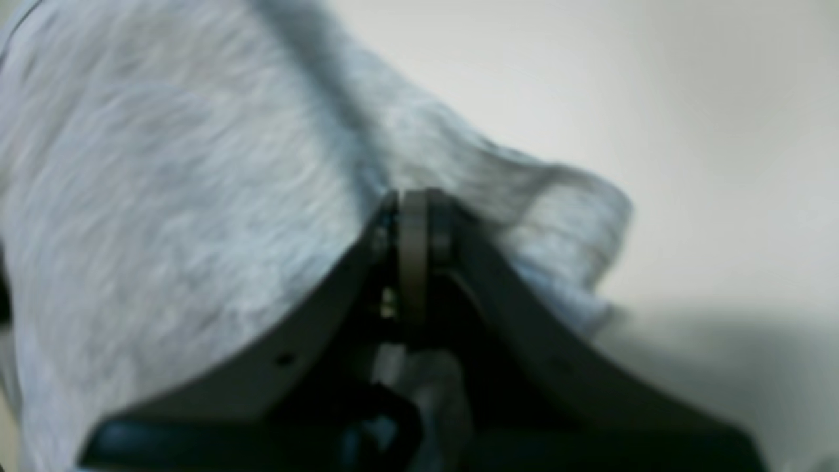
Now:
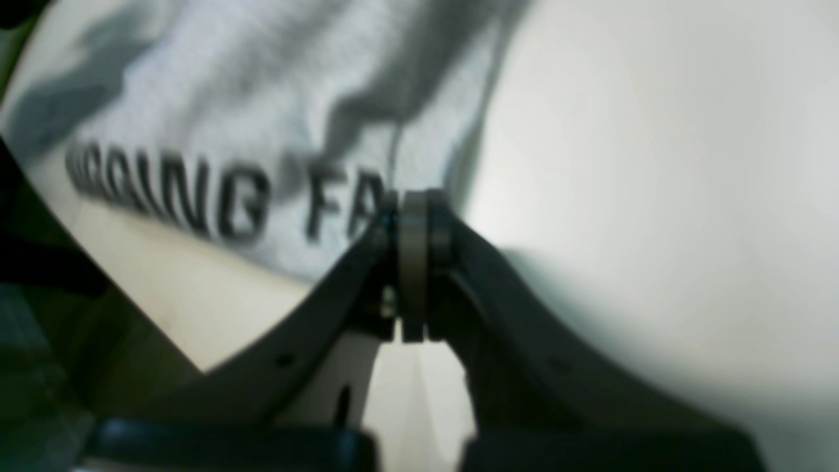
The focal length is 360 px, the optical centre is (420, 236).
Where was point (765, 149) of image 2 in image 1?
out of view
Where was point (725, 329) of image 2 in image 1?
out of view
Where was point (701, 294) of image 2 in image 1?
out of view
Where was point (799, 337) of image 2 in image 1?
out of view
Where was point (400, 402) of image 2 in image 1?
out of view
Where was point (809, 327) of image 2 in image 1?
out of view
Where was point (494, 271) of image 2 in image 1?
on the gripper
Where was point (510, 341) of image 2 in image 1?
on the gripper
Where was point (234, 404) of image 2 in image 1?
on the gripper
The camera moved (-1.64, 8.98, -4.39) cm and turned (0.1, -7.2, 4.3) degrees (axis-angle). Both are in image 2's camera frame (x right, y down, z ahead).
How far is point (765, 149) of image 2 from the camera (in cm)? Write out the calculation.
Match in image 1: out of view, so can't triangulate
Depth by eye ≈ 11.9 cm
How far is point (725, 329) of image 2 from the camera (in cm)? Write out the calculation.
Match in image 1: out of view, so can't triangulate
Depth by eye ≈ 11.4 cm
